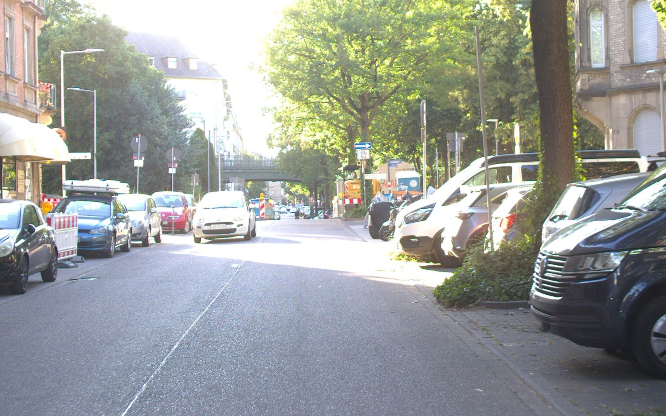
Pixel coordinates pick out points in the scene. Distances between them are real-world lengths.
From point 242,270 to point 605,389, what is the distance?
1350 cm

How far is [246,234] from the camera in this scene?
34948 millimetres

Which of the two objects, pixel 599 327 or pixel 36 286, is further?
pixel 36 286

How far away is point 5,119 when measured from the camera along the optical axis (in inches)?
1308

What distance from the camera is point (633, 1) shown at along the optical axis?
40289 millimetres

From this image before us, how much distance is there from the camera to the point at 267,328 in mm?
13053

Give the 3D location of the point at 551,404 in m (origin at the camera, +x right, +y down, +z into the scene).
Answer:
(1.62, 1.46, 8.70)

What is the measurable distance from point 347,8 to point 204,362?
4544cm

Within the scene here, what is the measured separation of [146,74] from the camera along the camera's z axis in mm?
72449

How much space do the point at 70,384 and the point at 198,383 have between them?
3.35ft

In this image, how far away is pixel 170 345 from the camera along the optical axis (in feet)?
38.2

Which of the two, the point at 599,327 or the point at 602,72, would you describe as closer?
the point at 599,327

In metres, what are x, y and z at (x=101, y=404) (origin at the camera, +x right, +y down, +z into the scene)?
(-1.65, 1.44, 8.57)

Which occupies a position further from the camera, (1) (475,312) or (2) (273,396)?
(1) (475,312)

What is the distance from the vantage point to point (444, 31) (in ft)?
186

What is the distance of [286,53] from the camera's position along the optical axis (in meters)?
52.2

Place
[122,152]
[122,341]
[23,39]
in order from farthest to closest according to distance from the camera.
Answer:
[122,152] > [23,39] > [122,341]

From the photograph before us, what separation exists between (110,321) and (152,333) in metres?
1.64

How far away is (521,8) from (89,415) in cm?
5710

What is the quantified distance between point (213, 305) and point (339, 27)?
128ft

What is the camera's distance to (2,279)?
58.8 ft

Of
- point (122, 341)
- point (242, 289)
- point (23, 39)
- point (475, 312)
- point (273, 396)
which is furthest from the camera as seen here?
point (23, 39)

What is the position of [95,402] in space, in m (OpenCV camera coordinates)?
(-1.72, 1.44, 8.69)
